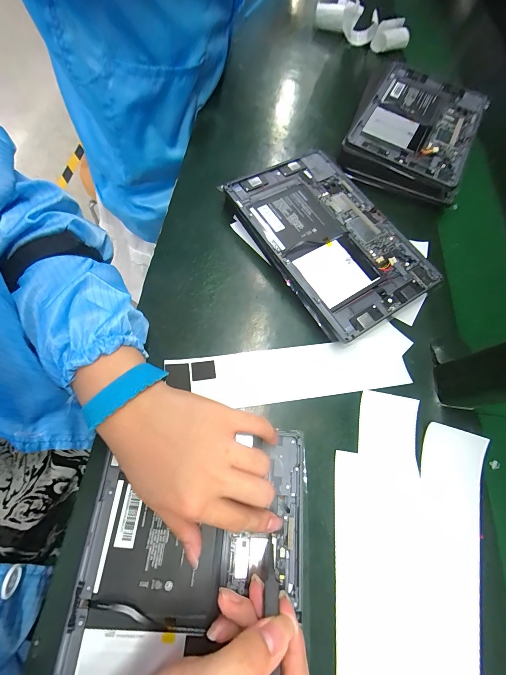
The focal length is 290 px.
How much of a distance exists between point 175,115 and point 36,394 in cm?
43.8

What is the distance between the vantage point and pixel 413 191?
414mm

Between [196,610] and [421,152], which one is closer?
[196,610]

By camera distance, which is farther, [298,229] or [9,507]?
[298,229]

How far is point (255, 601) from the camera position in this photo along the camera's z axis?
0.663ft

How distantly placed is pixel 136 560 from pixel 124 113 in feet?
1.721

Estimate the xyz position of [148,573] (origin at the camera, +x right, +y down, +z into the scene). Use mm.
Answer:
(-78, 177, 217)

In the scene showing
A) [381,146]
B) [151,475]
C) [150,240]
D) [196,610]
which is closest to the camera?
[151,475]

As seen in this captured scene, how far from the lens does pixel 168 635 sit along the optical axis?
20.6 cm

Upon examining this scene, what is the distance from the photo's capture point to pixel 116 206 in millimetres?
566

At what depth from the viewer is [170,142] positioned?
44.8 cm

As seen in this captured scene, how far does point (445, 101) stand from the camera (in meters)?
0.472

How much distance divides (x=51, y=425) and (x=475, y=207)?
1.917 feet

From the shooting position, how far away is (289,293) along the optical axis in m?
0.337

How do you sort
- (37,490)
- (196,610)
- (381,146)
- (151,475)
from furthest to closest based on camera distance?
(381,146), (37,490), (196,610), (151,475)

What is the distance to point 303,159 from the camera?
40.4 cm

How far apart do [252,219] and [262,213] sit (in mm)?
19

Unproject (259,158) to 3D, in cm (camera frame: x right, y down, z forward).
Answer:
(0.9, -27.6, 43.4)

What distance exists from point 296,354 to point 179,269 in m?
0.171

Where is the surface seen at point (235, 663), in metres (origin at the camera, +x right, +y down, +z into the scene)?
(-0.010, 0.177, 0.160)

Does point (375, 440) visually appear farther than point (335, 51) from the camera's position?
No

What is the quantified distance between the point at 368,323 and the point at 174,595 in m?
0.298

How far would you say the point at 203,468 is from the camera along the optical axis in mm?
195
